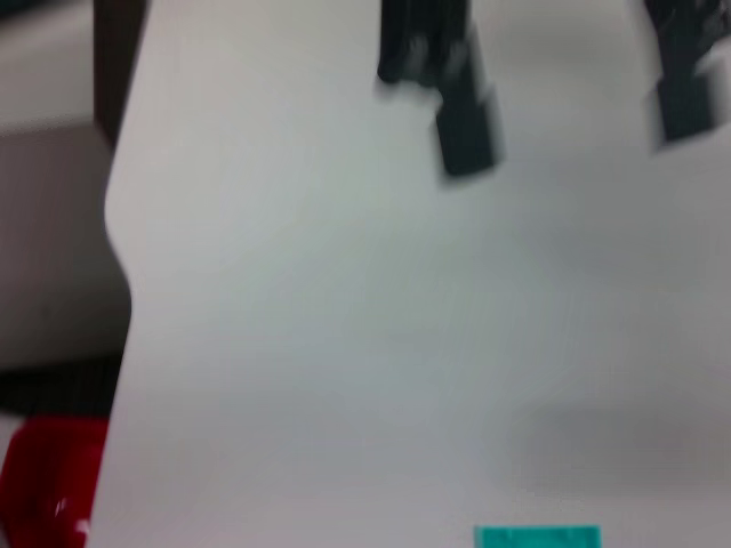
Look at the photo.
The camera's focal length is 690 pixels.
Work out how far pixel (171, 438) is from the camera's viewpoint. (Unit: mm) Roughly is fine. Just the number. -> 284
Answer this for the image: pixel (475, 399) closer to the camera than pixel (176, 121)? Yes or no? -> yes
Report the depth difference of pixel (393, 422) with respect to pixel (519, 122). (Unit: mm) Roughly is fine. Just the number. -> -60
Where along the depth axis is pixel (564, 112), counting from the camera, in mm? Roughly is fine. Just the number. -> 350
